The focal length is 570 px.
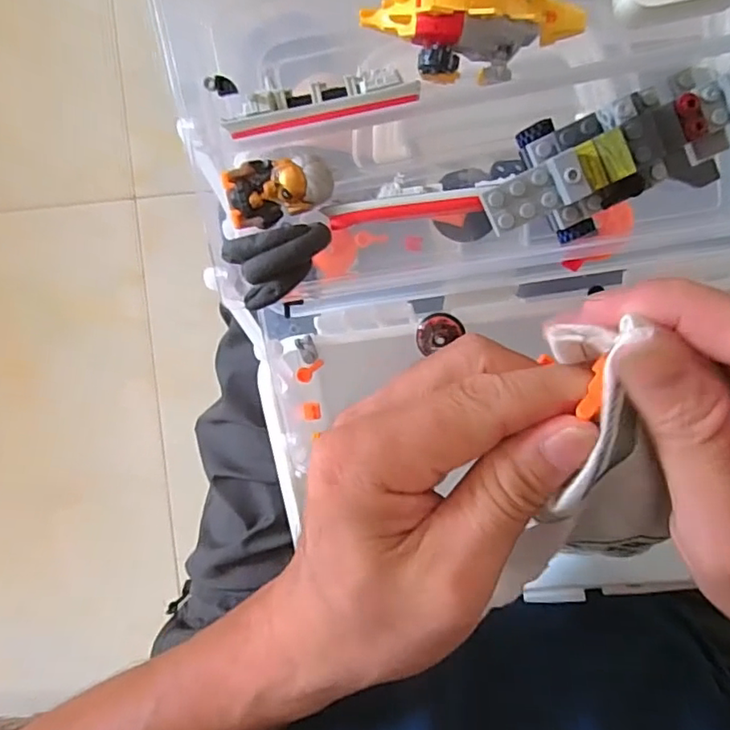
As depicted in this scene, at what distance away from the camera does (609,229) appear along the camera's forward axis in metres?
0.238

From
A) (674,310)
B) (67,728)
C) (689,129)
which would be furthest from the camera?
(67,728)

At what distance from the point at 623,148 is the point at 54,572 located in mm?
1312

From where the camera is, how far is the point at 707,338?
6.15 inches

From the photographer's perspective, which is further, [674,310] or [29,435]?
[29,435]

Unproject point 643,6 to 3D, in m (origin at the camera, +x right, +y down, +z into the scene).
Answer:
(0.089, -0.114, 0.172)

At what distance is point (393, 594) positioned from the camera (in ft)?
0.569

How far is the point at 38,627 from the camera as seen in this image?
116.7 centimetres

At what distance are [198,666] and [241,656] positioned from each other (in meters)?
0.022

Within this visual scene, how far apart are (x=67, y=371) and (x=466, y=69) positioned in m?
1.047

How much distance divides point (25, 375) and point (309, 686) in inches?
41.15

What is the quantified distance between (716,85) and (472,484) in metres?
0.156

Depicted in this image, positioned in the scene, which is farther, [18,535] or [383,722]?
[18,535]

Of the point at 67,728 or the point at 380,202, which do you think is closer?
the point at 380,202

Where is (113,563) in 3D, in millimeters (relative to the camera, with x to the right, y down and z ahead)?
(-510, 404, 1203)

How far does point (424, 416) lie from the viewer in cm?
17.6

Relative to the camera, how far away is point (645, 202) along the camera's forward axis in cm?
25.7

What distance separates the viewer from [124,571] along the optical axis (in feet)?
3.954

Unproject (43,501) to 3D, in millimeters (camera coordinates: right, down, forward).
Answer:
(-626, 266, 1158)

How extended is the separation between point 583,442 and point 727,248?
0.143 metres

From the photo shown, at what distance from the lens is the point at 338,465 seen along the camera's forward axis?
0.579 feet

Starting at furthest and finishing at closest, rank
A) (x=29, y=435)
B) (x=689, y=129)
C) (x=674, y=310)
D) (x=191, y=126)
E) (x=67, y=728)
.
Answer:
(x=29, y=435)
(x=67, y=728)
(x=191, y=126)
(x=689, y=129)
(x=674, y=310)

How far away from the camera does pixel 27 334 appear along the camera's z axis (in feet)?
3.357
